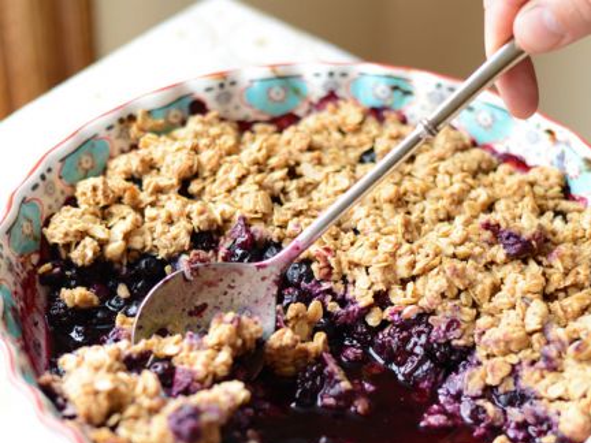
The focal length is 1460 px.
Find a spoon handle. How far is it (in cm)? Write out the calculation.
Position in the image: (406, 146)
Endpoints: (275, 264), (516, 45)
Span in the image = √((516 - 275)² + (264 - 45)²) = 326 px
Actual span ≈ 11.9 cm
Distance from the camera = focal length · actual span / span in the image = 1460 · 11.9 / 326 = 53.3 cm
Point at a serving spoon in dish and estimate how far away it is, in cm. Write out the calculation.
Position in the image: (264, 276)
Endpoints: (133, 339), (524, 55)
Span in the image = √((524 - 133)² + (339 - 55)²) = 483 px
Actual span ≈ 18.0 cm
Distance from the camera = focal length · actual span / span in the image = 1460 · 18.0 / 483 = 54.4 cm
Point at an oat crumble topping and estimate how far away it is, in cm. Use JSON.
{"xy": [368, 265], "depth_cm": 55.2}
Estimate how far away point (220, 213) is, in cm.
56.4
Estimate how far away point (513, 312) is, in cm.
53.6
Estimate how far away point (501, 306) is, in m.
0.540
